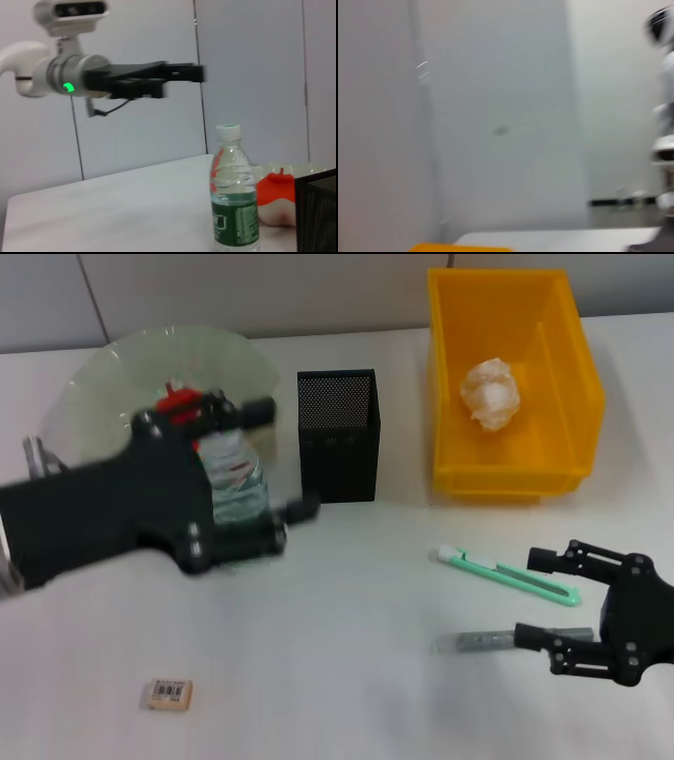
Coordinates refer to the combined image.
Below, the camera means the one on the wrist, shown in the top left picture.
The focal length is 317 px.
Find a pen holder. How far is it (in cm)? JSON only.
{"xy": [317, 209], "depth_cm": 35.8}
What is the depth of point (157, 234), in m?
0.528
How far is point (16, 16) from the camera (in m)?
0.803
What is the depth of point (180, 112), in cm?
100.8
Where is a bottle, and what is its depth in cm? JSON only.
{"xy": [230, 194], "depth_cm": 40.5}
